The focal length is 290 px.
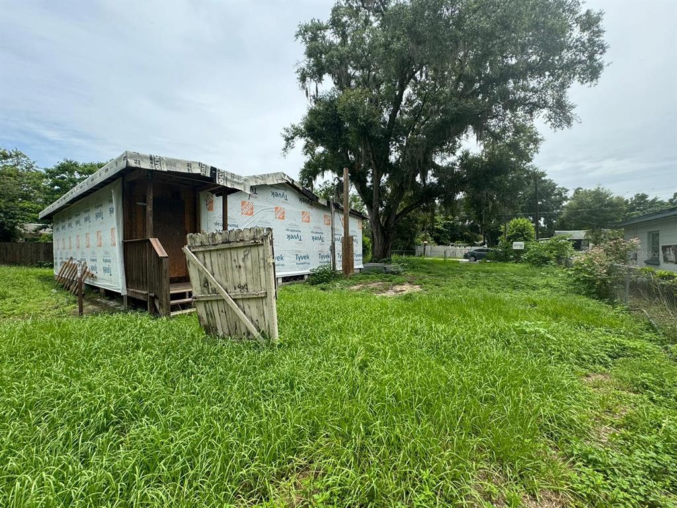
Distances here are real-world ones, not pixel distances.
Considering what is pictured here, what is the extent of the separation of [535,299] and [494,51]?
9.40 metres

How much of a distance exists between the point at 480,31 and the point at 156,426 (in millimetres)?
13692

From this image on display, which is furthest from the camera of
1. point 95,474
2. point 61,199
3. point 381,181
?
point 381,181

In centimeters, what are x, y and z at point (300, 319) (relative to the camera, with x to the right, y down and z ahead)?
(-56, 95, 428)

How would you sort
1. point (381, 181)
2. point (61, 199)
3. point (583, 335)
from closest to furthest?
point (583, 335) < point (61, 199) < point (381, 181)

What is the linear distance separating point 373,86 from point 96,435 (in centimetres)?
1531

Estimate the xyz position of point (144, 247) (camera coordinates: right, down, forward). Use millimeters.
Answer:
(-3294, -118, 4965)

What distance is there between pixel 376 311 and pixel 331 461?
11.2 feet

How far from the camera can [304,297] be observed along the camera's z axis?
6238mm

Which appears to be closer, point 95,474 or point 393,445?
point 95,474

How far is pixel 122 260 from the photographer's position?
18.6ft

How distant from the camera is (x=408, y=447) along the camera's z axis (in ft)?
5.44

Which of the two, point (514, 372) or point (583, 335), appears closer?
point (514, 372)

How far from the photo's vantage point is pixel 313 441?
175cm

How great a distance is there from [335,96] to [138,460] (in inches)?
602

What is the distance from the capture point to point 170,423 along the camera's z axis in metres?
1.81

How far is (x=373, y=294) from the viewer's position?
757 cm

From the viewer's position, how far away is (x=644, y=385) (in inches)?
106

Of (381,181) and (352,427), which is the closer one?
(352,427)

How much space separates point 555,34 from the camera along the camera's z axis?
10.7m

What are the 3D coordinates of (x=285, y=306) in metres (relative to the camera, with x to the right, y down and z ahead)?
(-0.93, 0.93, 5.19)

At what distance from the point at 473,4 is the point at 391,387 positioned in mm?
13576

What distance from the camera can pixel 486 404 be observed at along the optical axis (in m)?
2.16
